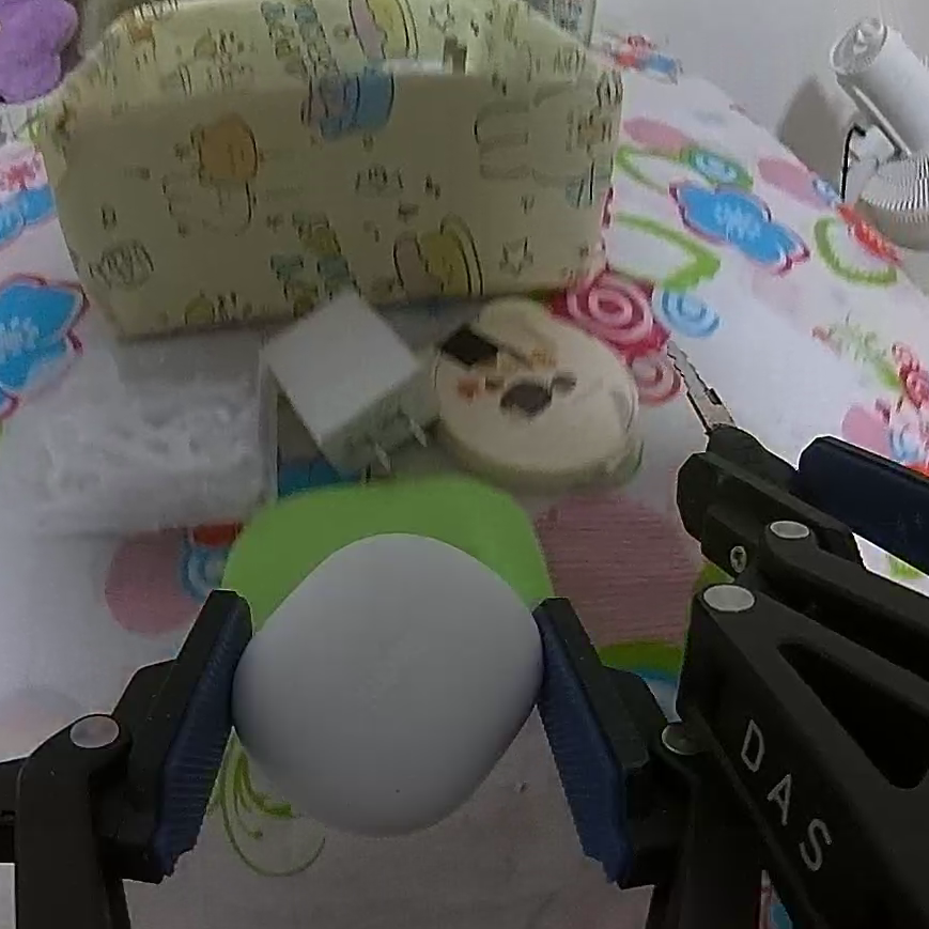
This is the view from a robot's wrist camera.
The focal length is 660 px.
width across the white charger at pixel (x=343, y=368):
4.0 centimeters
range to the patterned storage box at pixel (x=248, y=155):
19.2 centimeters
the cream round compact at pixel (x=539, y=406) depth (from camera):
22.1 centimeters
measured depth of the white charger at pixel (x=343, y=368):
20.5 centimeters
